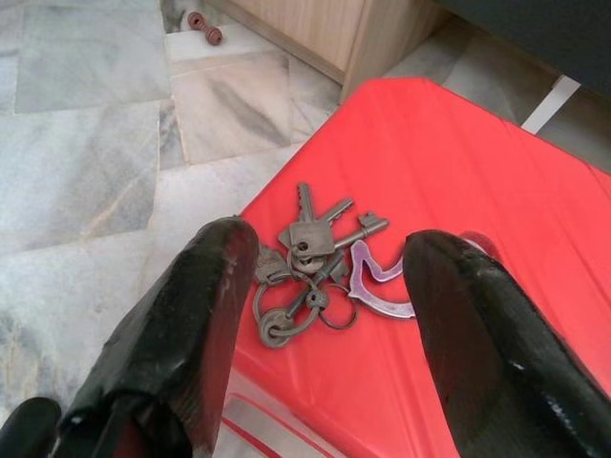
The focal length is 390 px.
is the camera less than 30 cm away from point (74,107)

Nope.

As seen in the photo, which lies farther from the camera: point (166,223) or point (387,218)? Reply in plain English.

I think point (166,223).

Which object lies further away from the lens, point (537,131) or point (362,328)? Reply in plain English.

Farther: point (537,131)

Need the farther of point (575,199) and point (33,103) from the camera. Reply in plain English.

I think point (33,103).

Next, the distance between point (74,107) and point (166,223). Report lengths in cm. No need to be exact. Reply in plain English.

Close to 36 cm.

